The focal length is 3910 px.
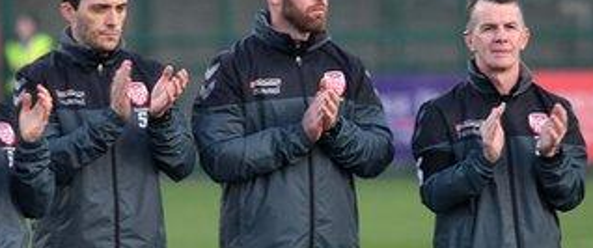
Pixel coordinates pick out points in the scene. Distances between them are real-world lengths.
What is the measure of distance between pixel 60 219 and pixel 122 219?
0.82 ft

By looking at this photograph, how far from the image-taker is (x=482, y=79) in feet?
51.7

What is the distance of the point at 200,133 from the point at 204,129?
0.06 meters

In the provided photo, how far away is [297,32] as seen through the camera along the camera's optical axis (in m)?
16.0

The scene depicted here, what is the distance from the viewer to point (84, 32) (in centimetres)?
1597

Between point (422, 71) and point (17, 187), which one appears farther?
point (422, 71)

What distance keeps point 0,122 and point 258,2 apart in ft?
109

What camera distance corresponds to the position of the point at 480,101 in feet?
51.6

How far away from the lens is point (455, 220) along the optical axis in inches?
610

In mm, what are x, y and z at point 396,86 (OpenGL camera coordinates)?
(1203, 450, -47150)

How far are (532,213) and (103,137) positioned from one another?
5.67 feet

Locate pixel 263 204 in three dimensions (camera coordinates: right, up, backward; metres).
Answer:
(-0.13, -0.32, -15.69)

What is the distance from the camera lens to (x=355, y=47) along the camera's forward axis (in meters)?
47.8

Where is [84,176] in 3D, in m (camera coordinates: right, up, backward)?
(-0.85, -0.21, -15.61)

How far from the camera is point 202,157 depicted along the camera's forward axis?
15.9m

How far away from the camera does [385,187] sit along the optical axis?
45.4m

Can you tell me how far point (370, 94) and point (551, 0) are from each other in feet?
99.4

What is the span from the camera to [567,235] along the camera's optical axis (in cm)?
3384

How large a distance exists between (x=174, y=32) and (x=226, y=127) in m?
33.3

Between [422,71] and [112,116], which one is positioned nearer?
[112,116]
